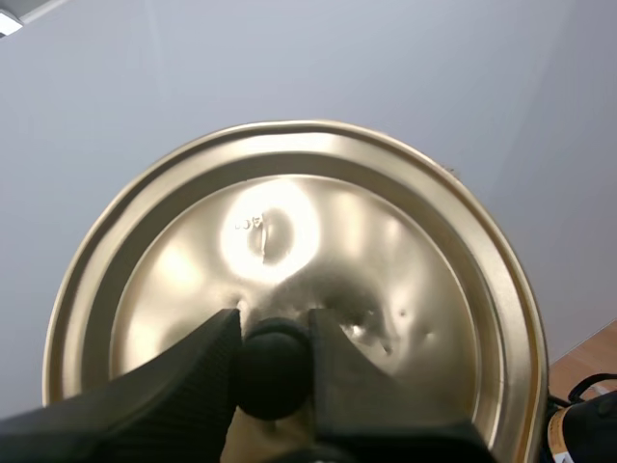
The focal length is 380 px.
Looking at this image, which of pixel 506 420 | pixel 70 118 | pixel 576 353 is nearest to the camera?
pixel 506 420

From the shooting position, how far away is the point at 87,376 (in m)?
0.138

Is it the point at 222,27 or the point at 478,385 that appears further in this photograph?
the point at 222,27

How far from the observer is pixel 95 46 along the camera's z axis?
14.50 inches

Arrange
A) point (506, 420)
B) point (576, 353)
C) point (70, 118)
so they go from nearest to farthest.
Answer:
point (506, 420) < point (70, 118) < point (576, 353)

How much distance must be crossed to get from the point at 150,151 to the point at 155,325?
314mm

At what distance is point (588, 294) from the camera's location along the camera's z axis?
612mm

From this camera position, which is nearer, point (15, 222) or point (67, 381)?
point (67, 381)

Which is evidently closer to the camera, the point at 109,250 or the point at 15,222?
the point at 109,250

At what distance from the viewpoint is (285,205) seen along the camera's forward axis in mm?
146

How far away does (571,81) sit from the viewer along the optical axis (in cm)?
51.1

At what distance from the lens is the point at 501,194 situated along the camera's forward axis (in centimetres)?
53.0

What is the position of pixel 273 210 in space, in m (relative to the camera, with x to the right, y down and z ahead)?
(-0.016, -0.008, 0.146)

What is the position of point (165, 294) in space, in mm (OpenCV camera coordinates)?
(-59, 25, 146)

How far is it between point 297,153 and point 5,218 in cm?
40.3

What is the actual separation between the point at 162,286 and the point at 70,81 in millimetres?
337

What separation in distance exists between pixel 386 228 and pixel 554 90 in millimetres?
511

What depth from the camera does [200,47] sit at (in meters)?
0.393

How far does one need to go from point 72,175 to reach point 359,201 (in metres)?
0.373

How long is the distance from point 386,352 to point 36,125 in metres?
0.415

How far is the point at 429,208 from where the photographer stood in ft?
0.447

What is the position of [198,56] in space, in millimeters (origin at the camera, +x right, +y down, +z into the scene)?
(-124, -185, 395)

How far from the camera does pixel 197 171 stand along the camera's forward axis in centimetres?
14.4
